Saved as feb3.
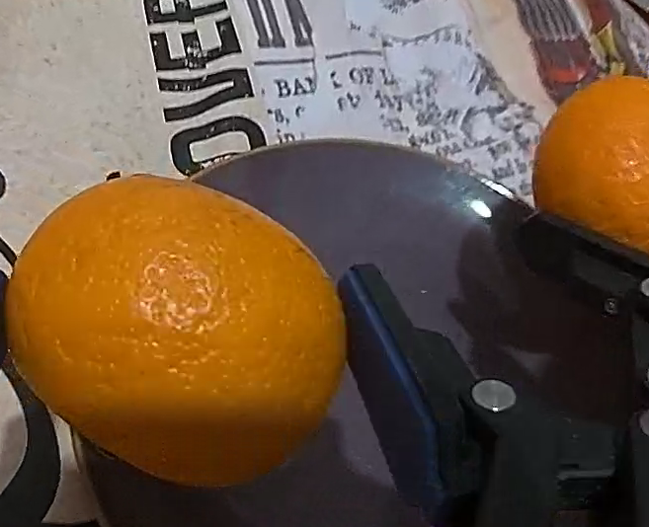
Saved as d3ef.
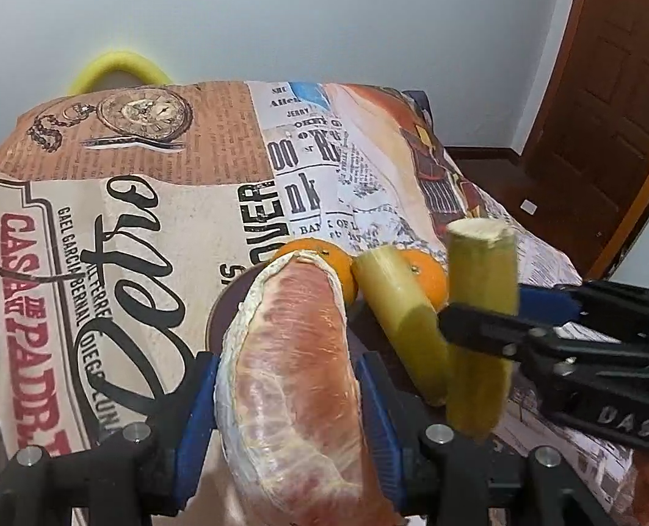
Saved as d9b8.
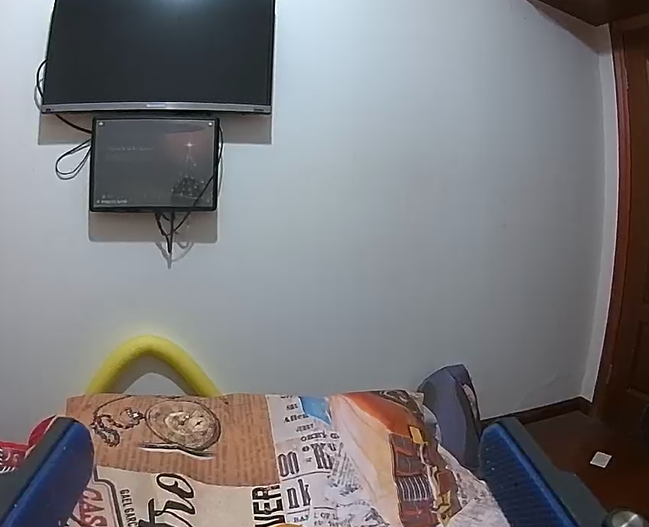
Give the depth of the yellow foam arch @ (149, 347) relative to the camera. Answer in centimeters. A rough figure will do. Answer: 140
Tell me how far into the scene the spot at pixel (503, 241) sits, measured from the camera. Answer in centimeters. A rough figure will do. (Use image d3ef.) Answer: 15
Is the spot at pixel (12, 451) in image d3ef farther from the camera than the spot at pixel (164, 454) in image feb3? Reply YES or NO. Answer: YES
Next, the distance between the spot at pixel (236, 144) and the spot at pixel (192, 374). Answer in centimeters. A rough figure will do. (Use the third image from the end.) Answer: 17
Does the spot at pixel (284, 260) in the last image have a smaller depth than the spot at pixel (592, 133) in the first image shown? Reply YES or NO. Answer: NO
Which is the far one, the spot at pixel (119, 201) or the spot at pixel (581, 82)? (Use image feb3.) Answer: spot at pixel (581, 82)
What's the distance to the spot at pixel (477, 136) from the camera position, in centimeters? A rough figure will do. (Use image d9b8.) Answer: 176
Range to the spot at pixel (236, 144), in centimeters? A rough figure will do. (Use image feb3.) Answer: 25
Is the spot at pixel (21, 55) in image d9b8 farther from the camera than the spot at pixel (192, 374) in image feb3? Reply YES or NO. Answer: YES
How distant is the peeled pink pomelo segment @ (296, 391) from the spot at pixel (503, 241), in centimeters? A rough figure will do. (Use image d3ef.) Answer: 11
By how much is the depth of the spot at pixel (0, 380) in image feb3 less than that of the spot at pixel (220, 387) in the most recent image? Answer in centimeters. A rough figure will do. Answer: 136
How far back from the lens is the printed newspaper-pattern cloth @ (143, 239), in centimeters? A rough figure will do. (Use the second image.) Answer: 30
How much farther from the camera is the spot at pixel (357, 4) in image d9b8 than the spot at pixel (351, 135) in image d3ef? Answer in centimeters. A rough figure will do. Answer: 106
